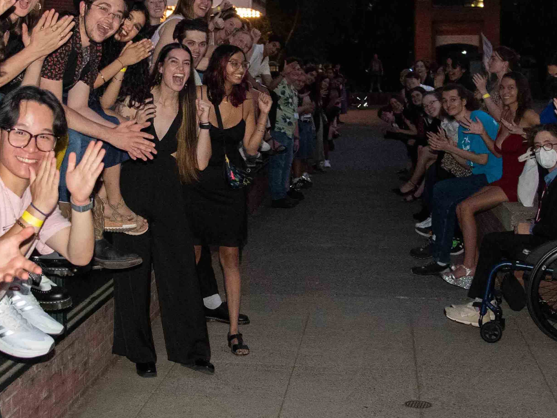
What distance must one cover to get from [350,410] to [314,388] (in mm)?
461

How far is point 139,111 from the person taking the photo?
6449 mm

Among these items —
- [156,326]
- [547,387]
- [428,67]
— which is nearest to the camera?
[547,387]

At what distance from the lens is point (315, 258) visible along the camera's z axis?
1085 cm

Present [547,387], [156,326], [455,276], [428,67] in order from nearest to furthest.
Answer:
[547,387]
[156,326]
[455,276]
[428,67]

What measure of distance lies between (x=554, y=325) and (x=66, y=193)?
140 inches

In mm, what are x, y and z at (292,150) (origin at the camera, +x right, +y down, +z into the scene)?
(201, -811, 14677)

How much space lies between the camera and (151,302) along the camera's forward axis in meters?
7.89

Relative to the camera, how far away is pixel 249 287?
9.41 metres

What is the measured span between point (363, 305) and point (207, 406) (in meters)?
2.89

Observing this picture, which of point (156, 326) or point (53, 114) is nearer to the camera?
point (53, 114)

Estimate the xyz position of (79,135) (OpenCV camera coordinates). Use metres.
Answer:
(-1.14, -0.42, 6.12)

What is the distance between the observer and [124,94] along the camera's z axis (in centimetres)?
700

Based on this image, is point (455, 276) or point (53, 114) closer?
point (53, 114)

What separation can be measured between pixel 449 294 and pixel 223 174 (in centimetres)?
284

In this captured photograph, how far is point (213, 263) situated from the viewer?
1009cm

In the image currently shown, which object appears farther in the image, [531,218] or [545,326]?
[531,218]

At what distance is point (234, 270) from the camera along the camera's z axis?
7.28 metres

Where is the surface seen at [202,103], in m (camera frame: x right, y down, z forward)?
(-0.51, -0.71, 7.16)

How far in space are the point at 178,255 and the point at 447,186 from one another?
4.03 m

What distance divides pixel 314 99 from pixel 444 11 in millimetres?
28571

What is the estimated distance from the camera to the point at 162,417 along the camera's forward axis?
5.93 m

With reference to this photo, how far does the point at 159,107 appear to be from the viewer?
6.99m
